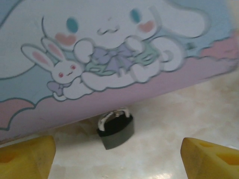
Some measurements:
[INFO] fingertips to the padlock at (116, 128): 2.4 centimetres.
